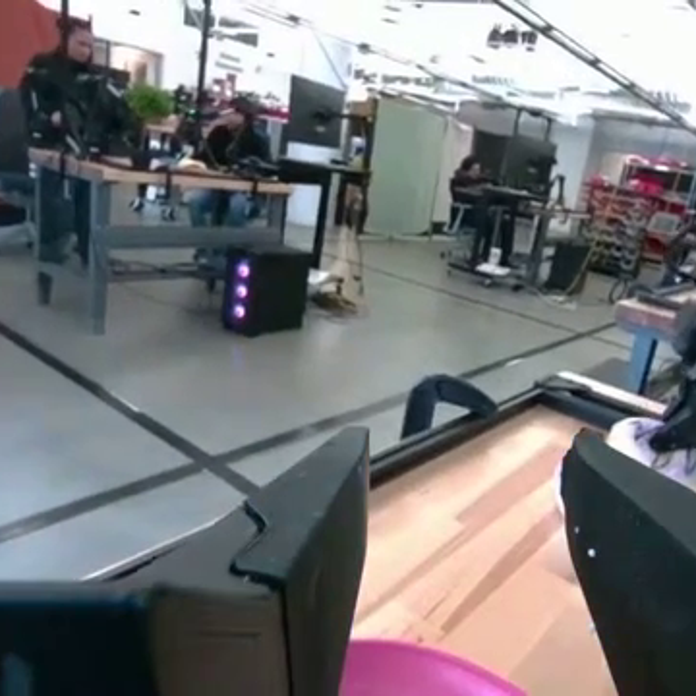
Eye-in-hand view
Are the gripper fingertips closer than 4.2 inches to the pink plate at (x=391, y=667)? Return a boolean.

False

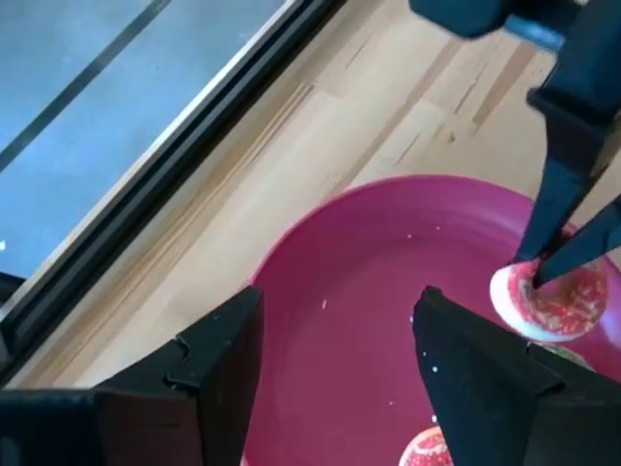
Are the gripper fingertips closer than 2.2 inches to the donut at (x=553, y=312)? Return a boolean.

False

